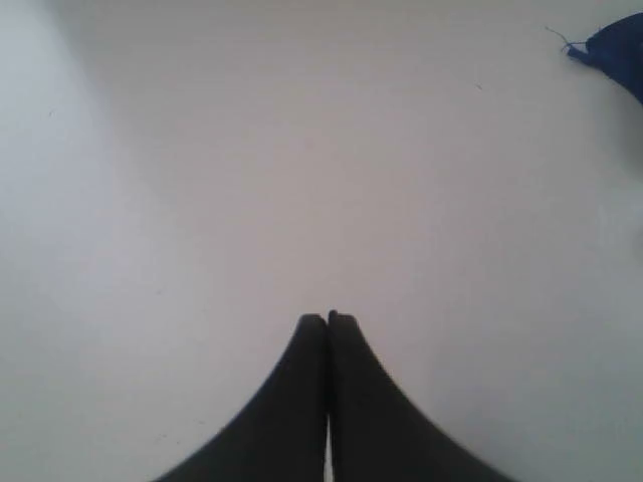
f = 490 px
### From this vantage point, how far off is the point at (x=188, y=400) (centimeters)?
Approximately 23.6 centimeters

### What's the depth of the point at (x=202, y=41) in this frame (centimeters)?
Approximately 51.5 centimeters

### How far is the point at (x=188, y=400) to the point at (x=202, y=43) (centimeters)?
Approximately 38.8 centimeters

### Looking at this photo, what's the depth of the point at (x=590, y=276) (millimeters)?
Approximately 257 millimeters

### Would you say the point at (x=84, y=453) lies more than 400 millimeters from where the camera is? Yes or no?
No

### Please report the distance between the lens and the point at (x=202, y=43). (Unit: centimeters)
Approximately 51.2 centimeters

